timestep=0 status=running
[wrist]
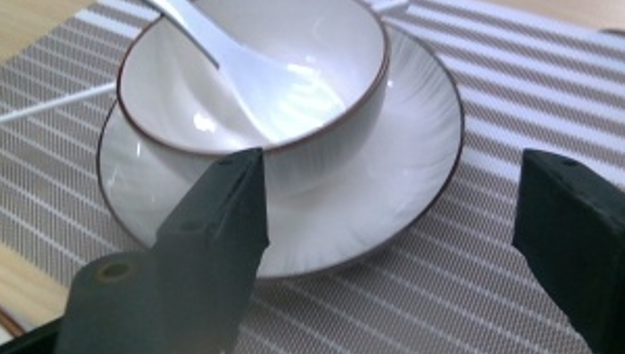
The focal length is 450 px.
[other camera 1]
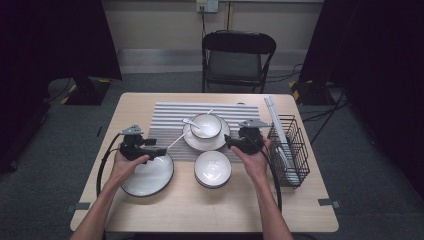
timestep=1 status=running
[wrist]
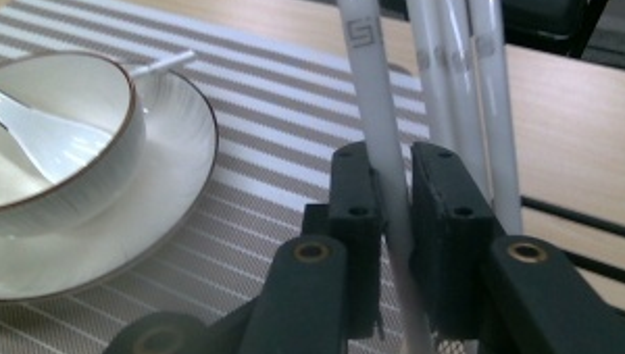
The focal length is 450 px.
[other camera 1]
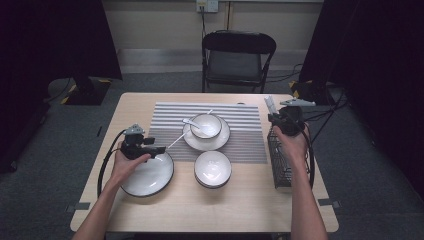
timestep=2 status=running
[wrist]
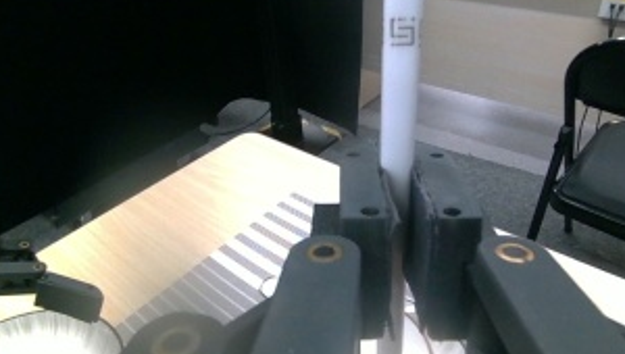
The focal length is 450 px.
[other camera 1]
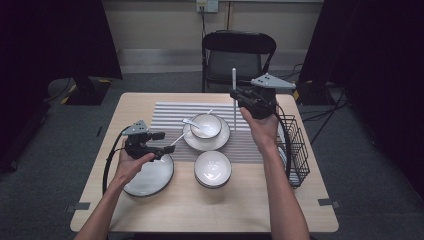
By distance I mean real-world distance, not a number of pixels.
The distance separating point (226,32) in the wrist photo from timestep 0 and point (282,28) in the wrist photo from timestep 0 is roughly 1.2 inches.
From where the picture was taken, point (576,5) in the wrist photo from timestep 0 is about 12.1 inches away.
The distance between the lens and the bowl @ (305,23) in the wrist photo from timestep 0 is 9.0 inches.
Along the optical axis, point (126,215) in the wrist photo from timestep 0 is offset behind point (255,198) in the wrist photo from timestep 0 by 4.8 inches.
